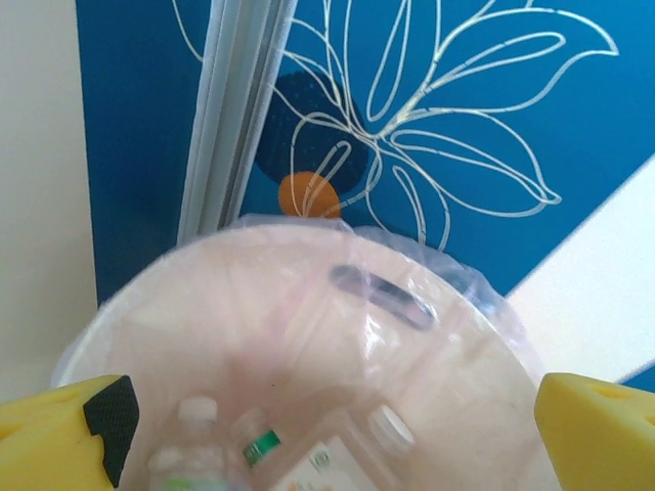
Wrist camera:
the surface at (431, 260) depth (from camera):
0.30 metres
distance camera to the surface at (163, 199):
0.32 metres
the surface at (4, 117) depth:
0.17 metres
